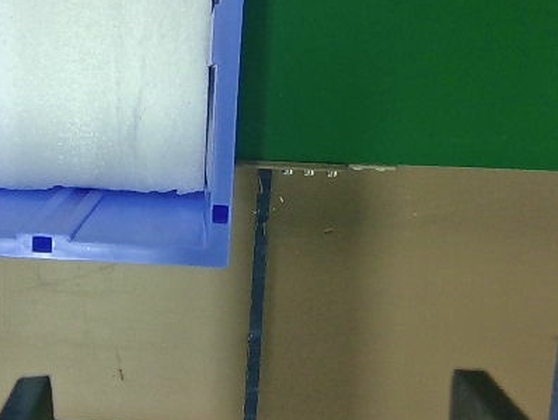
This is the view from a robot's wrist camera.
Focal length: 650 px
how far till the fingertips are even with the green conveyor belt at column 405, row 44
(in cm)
25.5
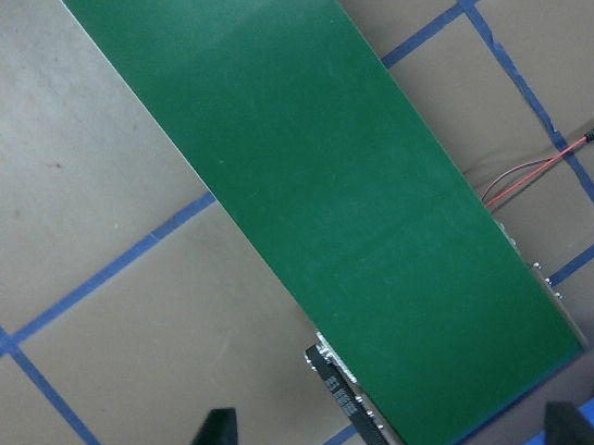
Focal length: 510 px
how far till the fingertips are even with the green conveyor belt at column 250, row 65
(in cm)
20.1
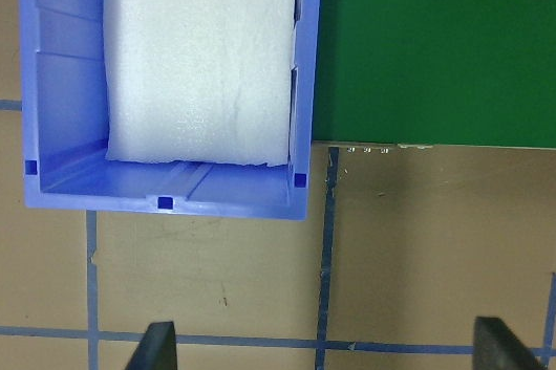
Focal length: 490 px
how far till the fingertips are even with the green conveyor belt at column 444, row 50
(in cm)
25.1
